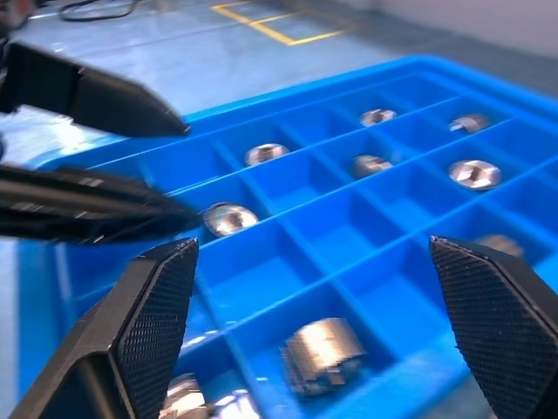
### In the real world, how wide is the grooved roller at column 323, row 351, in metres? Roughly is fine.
About 0.04m

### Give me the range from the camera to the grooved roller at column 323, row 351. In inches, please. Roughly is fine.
About 6in

